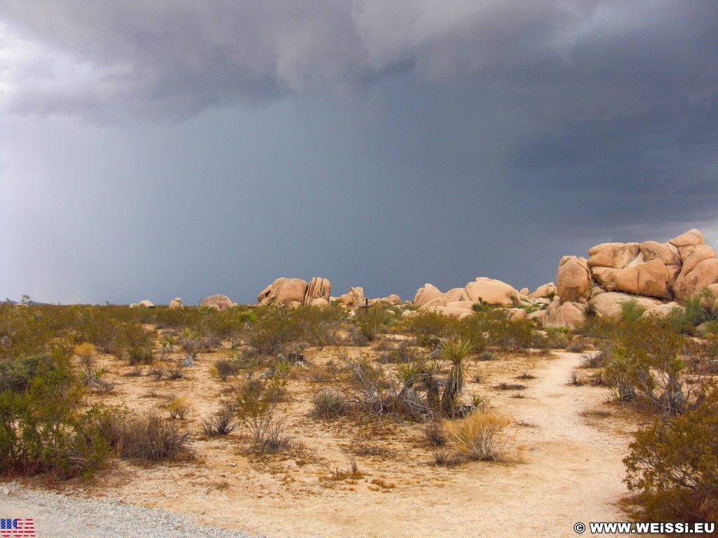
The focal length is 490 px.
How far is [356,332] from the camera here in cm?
2336

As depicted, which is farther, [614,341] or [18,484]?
[614,341]

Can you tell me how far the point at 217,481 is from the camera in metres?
7.35

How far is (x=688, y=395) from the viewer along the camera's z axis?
10.2 m

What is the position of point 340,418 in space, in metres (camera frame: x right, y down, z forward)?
(-0.43, 3.49, 11.41)

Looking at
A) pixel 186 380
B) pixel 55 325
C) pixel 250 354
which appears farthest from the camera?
pixel 55 325

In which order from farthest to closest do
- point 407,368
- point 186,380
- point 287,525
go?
1. point 186,380
2. point 407,368
3. point 287,525

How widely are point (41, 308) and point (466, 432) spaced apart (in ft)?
116

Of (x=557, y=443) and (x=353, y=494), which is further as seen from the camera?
(x=557, y=443)

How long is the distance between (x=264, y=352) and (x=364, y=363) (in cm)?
968

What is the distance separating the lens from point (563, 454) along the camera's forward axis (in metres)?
8.95

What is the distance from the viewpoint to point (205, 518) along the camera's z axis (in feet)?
19.6

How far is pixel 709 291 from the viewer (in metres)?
27.8

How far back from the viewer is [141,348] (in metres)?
19.5

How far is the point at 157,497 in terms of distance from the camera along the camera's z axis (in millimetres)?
6664

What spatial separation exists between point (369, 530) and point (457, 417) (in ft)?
17.8

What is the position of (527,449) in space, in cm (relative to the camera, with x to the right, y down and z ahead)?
(318, 340, 922)

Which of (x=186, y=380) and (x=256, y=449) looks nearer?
(x=256, y=449)

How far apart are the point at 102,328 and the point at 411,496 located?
19795 mm

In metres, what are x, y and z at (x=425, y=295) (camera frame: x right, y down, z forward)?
(7.48, 2.94, 54.66)

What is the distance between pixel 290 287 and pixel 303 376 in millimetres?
35920

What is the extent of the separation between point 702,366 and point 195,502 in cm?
1334

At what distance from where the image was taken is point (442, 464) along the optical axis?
26.9 ft
